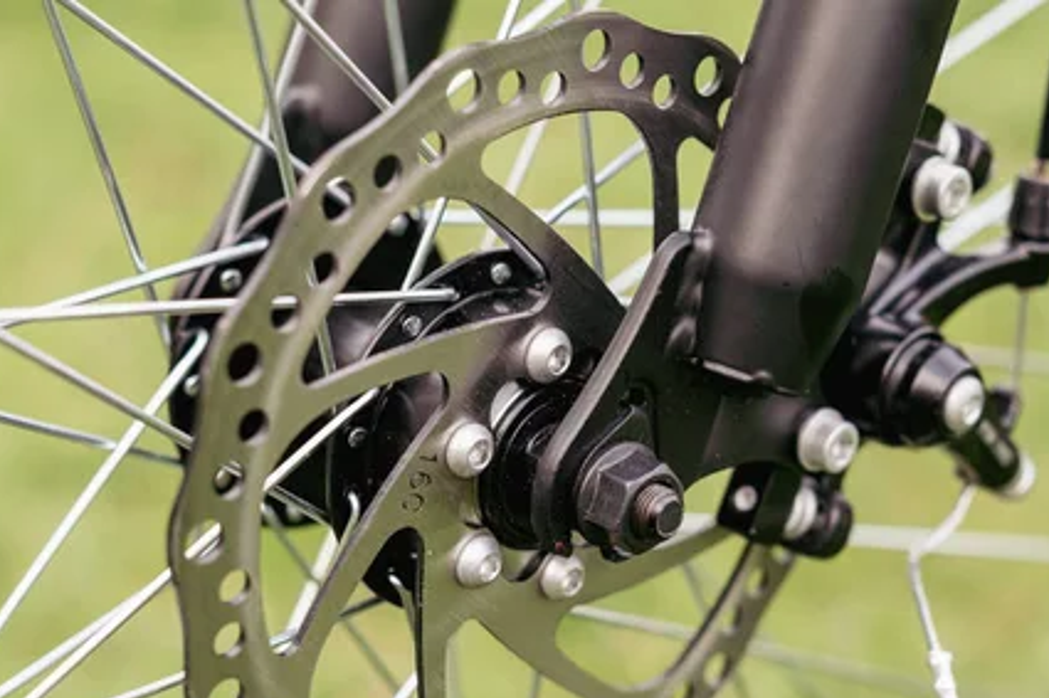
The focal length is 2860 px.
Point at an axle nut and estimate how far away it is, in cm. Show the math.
Location: (628, 499)
Edge pixels: (605, 450), (650, 548)
Size in pixels = √((650 − 605)² + (548 − 450)²) = 108 px
Actual size ≈ 1.9 cm
Distance = focal length × actual size / size in pixels = 2860 × 1.9 / 108 = 50.3 cm
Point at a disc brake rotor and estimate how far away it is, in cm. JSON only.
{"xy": [423, 482], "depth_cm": 48.5}
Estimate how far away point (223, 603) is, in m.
0.463
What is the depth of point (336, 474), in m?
0.497
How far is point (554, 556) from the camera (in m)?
0.514
